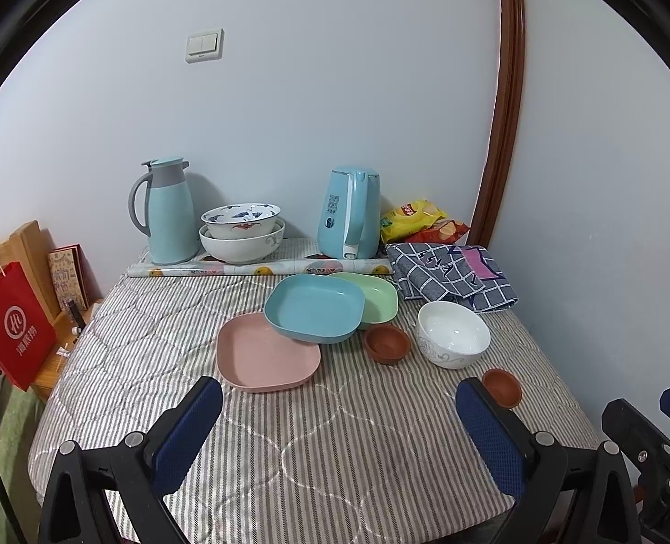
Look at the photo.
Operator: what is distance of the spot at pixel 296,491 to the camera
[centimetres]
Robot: 22.3
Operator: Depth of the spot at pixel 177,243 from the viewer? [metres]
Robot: 0.563
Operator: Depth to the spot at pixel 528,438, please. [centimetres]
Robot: 5.9
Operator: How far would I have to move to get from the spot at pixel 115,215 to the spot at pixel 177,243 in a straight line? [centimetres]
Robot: 29.3
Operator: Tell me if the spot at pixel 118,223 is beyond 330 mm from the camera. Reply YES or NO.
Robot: YES
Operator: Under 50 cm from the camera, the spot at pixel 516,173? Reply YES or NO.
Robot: NO
